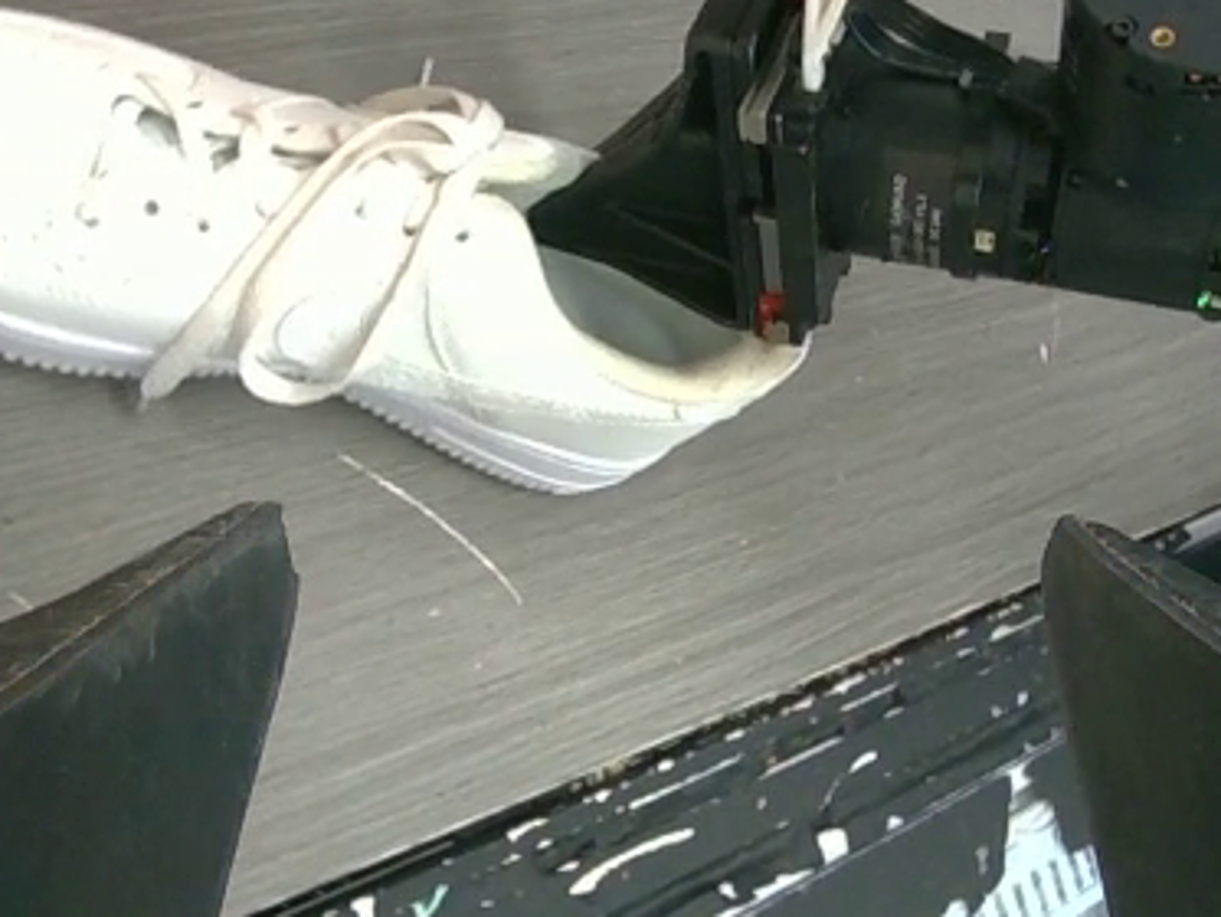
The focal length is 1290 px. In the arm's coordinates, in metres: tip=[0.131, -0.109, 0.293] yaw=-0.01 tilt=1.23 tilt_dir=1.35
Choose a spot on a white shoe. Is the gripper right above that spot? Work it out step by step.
White shoe: at (34, 188)
Where the gripper would land: (208, 673)
Gap right in the image ≈ -0.068 m
Gap up in the image ≈ 0.117 m
Image right, in the arm's axes = (cos(yaw), sin(yaw)) = (cos(-0.01), sin(-0.01)) = (1.000, -0.010)
Image up, in the arm's axes = (-sin(yaw), cos(yaw)) = (0.010, 1.000)
Move = gap right × image right + gap up × image up = -0.068 × (1.000, -0.010) + 0.117 × (0.010, 1.000) = (-0.067, 0.118) m
Goal = tip + move = (0.131, -0.109) + (-0.067, 0.118) = (0.064, 0.009) m
Distance to move = √((-0.067)² + 0.118²) = 0.136 m
Lined up (within 0.02 m)? 0.136 ≥ 0.02, so no
